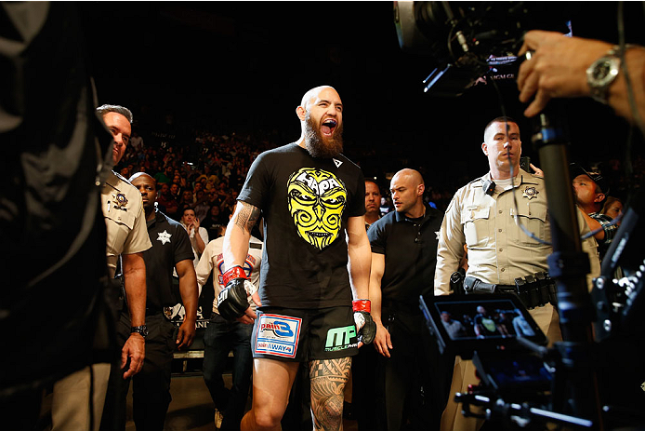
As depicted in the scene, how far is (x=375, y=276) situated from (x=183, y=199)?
6038 millimetres

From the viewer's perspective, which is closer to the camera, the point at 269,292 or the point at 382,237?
the point at 269,292

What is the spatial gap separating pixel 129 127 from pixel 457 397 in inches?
105

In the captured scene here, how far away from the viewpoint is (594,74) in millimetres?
1017

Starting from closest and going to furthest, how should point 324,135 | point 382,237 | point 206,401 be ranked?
point 324,135, point 382,237, point 206,401

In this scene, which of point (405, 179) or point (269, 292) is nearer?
point (269, 292)

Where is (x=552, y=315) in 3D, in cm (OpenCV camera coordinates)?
(144, 62, 260)

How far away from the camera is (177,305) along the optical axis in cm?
518

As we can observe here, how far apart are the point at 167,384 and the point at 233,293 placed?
1.91 m

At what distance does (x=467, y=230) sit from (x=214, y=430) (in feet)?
9.47

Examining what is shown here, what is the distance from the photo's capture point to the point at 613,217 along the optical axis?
14.0ft

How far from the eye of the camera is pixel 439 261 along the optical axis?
3219mm

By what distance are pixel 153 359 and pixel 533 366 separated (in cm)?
319

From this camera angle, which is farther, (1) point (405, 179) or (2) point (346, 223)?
(1) point (405, 179)

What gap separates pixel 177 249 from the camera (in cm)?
392

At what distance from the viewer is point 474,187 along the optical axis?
10.3 feet

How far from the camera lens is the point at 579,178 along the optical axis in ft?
11.9

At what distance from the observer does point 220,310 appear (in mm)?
2225

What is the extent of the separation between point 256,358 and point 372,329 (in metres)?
0.72

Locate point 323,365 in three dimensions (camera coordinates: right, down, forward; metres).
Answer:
(0.01, 0.85, 2.37)

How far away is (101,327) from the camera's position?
105 centimetres

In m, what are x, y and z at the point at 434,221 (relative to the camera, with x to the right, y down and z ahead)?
(1.04, 0.05, 3.88)

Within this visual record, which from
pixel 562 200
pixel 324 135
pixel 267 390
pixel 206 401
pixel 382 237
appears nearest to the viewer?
pixel 562 200
